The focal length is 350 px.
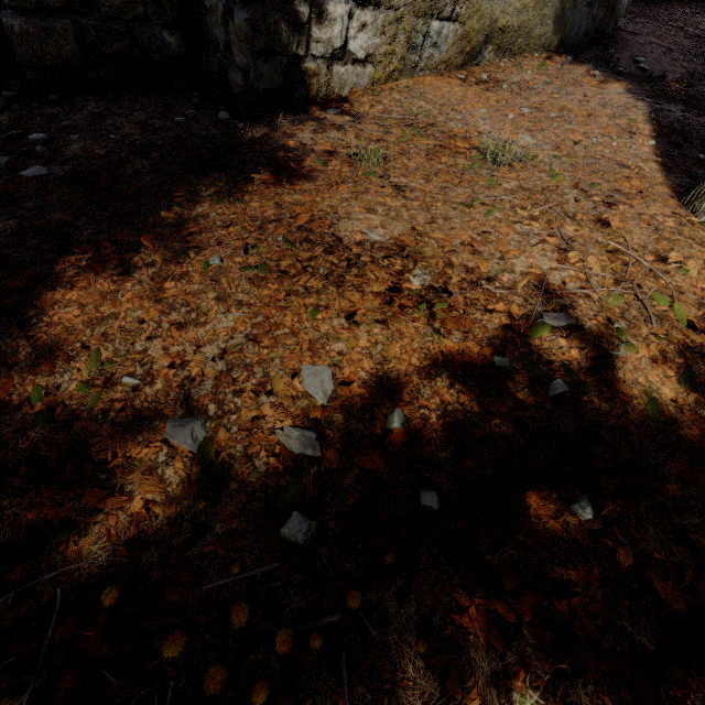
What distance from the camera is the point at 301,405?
1.30 m

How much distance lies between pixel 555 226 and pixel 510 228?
257 millimetres

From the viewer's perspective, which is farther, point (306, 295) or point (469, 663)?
point (306, 295)

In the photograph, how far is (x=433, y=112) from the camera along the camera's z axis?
3398 millimetres

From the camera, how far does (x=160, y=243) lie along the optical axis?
71.4 inches

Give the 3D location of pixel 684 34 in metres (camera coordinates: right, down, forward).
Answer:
(5.32, -5.09, 5.65)

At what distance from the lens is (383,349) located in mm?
1492

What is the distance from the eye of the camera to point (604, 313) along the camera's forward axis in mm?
1652

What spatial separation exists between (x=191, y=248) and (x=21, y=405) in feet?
3.18

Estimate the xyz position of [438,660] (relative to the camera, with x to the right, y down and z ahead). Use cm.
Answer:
(22, 79, 90)

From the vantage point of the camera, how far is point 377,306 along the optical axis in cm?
159

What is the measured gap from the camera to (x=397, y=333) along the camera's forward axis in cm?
155

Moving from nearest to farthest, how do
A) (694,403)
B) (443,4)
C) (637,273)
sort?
(694,403) < (637,273) < (443,4)

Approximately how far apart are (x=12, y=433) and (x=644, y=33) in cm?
889

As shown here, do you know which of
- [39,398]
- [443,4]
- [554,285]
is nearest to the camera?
[39,398]

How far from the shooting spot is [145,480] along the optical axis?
1.12 metres

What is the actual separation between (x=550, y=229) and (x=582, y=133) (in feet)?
6.65

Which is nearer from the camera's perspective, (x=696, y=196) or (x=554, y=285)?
(x=554, y=285)

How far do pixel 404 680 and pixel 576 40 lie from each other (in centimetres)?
734

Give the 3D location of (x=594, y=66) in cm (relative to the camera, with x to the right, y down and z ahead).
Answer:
(315, -373, 460)

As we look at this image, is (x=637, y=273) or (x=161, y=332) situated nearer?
(x=161, y=332)

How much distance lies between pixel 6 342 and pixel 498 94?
4792 millimetres

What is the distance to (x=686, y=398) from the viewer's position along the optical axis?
1349 millimetres
